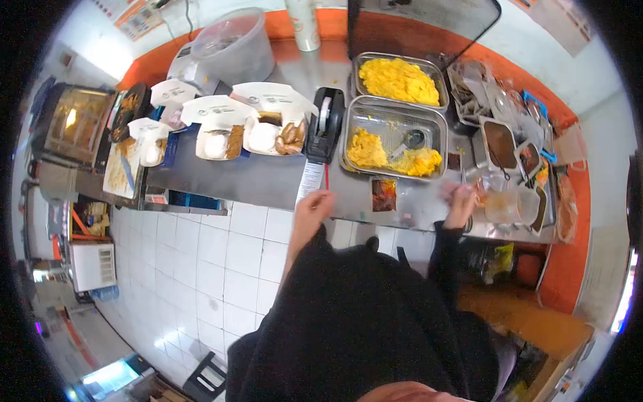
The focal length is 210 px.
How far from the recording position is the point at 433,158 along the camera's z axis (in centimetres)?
51.9

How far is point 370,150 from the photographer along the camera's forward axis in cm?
56.1

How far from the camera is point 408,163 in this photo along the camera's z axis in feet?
1.776

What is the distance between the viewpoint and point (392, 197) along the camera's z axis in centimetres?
55.4

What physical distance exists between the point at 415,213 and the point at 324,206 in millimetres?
318

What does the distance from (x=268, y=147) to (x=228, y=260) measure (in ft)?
4.149

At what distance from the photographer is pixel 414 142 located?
1.812 feet

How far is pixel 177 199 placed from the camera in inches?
39.30

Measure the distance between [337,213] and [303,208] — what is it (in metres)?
0.225

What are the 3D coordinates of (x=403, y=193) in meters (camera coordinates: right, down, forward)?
(0.232, -0.021, 0.554)

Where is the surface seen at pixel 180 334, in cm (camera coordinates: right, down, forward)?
(-153.4, 143.1, 149.4)

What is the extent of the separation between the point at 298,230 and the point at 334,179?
0.887 ft

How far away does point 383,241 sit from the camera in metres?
1.379

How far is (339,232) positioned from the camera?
1394 mm

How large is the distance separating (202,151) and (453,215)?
0.718 metres

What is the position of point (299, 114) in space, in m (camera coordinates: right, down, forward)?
(-0.069, -0.265, 0.600)

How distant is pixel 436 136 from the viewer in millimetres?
537
